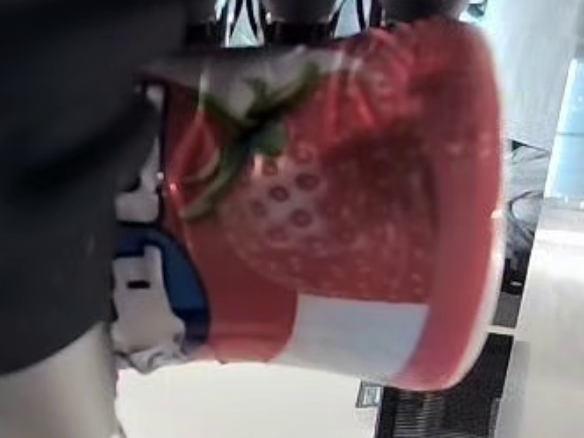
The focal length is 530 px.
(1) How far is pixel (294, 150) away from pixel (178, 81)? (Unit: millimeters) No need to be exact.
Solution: Between pixel (294, 150) and pixel (178, 81), the distance is 22 millimetres.
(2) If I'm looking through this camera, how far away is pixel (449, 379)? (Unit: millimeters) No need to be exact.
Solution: Looking through the camera, pixel (449, 379) is about 96 millimetres away.
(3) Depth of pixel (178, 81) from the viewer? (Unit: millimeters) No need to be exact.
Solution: From the lens, pixel (178, 81) is about 86 millimetres away.
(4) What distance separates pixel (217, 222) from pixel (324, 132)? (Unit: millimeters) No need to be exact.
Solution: Pixel (217, 222) and pixel (324, 132) sit about 22 millimetres from each other.
